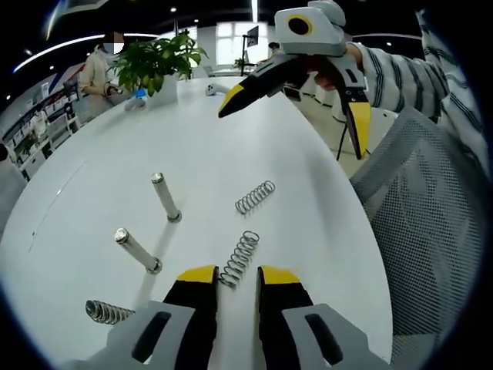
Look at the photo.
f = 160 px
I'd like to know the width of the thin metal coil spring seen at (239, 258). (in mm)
18 mm
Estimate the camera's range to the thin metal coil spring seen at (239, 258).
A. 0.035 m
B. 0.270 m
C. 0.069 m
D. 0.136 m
D. 0.136 m
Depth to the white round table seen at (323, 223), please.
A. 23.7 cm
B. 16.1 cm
B. 16.1 cm
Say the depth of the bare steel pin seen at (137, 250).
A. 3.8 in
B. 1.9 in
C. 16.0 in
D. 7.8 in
A. 3.8 in
